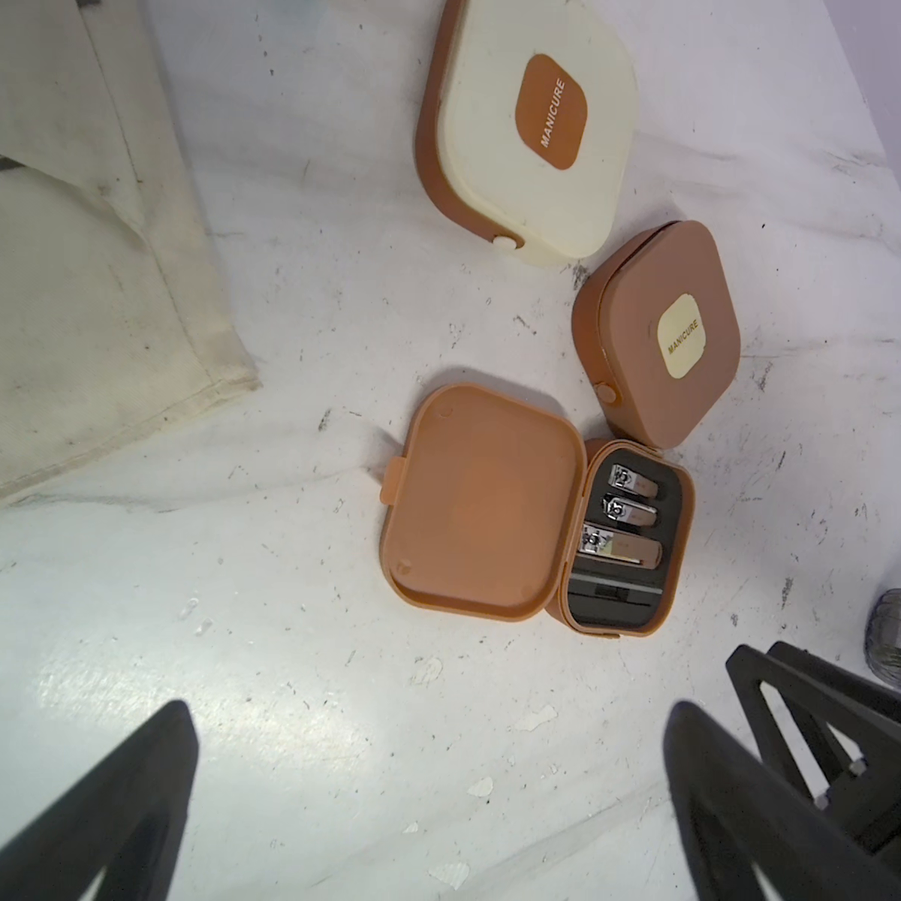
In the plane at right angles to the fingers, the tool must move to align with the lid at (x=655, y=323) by 12.4cm to the right and 1.5cm up.
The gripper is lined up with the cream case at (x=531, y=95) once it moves 4.2cm to the right and 11.6cm up.
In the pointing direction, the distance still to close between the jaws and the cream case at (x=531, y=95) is 20.7cm.
